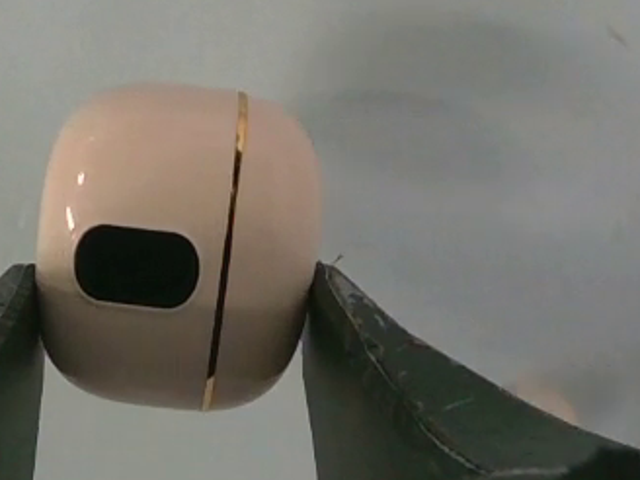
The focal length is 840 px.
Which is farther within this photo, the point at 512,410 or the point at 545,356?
the point at 545,356

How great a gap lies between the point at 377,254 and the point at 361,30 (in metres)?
0.050

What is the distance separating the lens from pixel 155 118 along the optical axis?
124 millimetres

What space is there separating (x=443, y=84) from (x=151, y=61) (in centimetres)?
6.3

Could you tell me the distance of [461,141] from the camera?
19.0 cm

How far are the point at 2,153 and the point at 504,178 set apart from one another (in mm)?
111

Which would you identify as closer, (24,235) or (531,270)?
(24,235)

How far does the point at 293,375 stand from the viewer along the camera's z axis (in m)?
0.200

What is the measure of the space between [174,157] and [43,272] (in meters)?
0.027

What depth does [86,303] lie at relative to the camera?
0.123m

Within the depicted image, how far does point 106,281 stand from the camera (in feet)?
0.402

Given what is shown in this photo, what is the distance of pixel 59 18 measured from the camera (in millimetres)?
167

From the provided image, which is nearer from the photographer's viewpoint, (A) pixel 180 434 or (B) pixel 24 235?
(B) pixel 24 235

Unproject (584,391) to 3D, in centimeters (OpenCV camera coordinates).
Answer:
(6.1, 3.5, 21.4)

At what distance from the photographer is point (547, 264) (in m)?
0.203

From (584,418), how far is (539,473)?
6.60 inches

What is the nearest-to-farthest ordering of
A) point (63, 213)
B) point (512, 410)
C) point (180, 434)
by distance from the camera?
point (512, 410) → point (63, 213) → point (180, 434)

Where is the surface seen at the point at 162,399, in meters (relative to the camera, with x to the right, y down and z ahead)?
(-0.025, 0.025, 0.134)

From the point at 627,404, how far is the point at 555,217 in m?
0.052

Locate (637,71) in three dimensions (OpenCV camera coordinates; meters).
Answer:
(0.067, -0.037, 0.192)

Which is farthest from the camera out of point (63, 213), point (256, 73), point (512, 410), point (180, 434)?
point (180, 434)

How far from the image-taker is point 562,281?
0.671 ft

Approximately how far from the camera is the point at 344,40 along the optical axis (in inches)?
7.04
